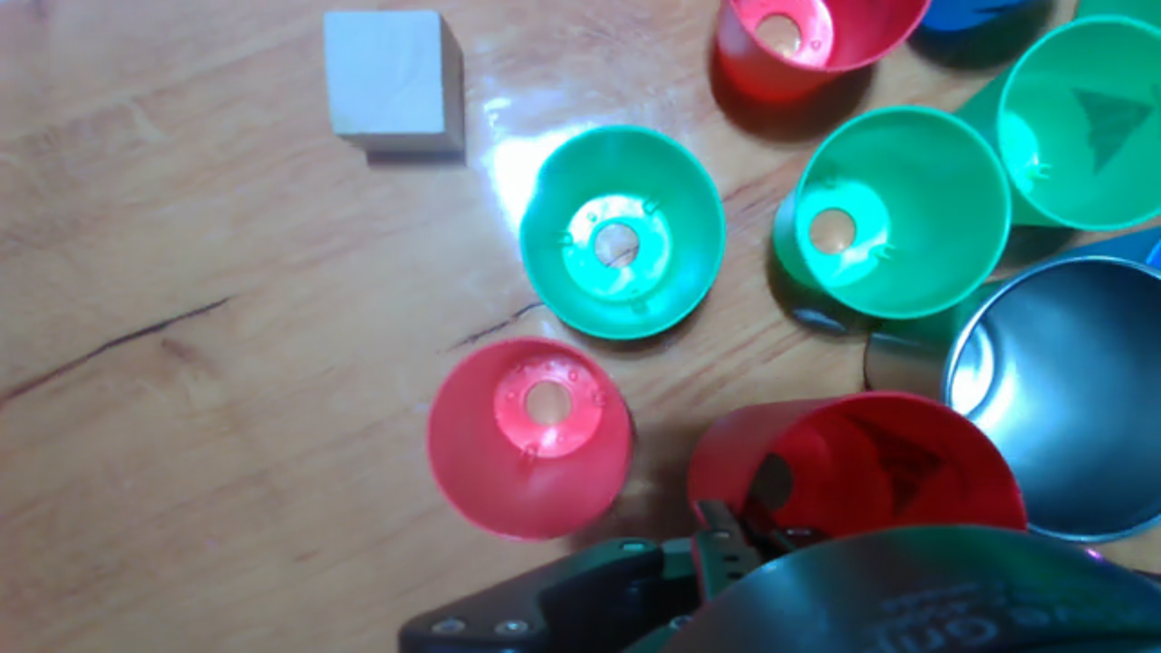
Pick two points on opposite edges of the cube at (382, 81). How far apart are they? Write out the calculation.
Real size ≈ 5.8 cm
Endpoints: (327, 81), (461, 81)
Apparent size = 461 - 327 = 134 px
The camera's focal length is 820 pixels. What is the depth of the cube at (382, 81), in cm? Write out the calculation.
Depth = focal length * real size / apparent size = 820 * 5.8 / 134 = 35.5 cm
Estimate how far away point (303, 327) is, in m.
0.39
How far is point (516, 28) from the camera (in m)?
0.39
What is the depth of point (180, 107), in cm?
38.8
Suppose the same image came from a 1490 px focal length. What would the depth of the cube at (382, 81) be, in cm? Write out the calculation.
Depth = focal length * real size / apparent size = 1490 * 5.8 / 134 = 64.5 cm
